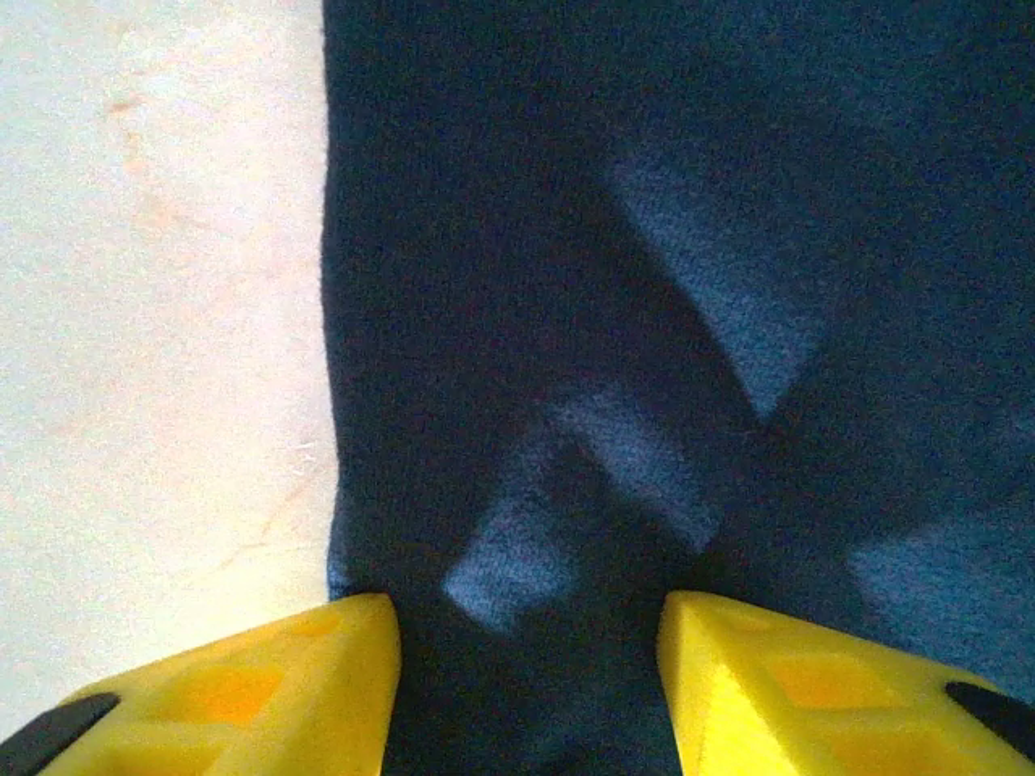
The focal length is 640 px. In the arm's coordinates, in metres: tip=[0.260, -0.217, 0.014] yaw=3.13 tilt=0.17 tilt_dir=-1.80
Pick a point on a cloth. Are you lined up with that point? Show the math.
Cloth: at (681, 274)
Going straight down, the gripper lands at: (528, 623)
Error right in the image ≈ 0.018 m
Error up in the image ≈ 0.051 m
Image right, in the arm's axes = (cos(yaw), sin(yaw)) = (cos(3.13), sin(3.13)) = (-1.000, 0.012)
Image up, in the arm's axes = (-sin(yaw), cos(yaw)) = (-0.012, -1.000)
Move = error right × image right + error up × image up = 0.018 × (-1.000, 0.012) + 0.051 × (-0.012, -1.000) = (-0.019, -0.051) m
Goal = tip + move = (0.260, -0.217) + (-0.019, -0.051) = (0.241, -0.268) m
Length of the move = √((-0.019)² + (-0.051)²) = 0.054 m
Lined up (within 0.02 m)? 0.054 ≥ 0.02, so no
